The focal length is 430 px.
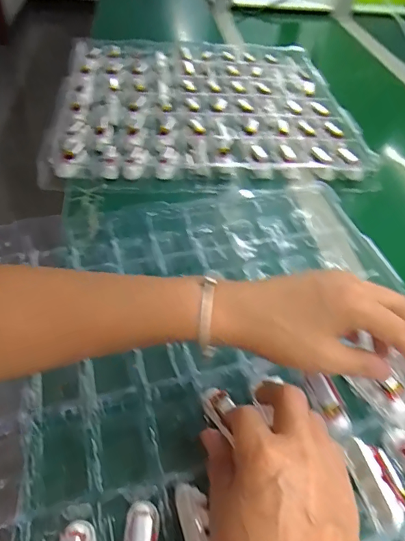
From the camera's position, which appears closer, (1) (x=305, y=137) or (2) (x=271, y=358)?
(2) (x=271, y=358)

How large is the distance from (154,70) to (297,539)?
0.783m

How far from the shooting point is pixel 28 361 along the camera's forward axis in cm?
26.3

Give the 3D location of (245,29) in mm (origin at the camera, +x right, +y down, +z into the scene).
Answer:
(117, -661, 1190)

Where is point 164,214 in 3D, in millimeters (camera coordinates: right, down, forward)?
(-44, -64, 501)

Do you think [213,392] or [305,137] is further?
[305,137]

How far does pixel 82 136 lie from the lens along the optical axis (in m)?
0.630

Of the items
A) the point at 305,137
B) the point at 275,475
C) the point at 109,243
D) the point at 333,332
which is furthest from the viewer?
the point at 305,137

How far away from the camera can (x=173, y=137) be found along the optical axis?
0.641 m

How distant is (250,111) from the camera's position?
0.713 m

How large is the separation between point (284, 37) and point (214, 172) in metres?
0.990

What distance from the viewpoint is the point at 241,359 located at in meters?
0.363

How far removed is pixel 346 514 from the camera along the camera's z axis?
23.4 centimetres

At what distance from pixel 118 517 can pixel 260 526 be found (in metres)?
0.131

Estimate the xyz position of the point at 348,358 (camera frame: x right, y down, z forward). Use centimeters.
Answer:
(9.6, 5.8, 28.5)

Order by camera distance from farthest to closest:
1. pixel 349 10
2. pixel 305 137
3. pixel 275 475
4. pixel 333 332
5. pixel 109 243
pixel 349 10
pixel 305 137
pixel 109 243
pixel 333 332
pixel 275 475

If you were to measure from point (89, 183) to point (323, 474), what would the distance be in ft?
1.498

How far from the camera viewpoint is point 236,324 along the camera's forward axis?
0.906ft

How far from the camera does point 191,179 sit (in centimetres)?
59.3

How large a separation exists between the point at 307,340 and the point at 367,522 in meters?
0.131

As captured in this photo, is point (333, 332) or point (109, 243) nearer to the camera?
point (333, 332)

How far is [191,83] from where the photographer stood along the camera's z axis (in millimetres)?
750

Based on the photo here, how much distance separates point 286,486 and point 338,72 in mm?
1324
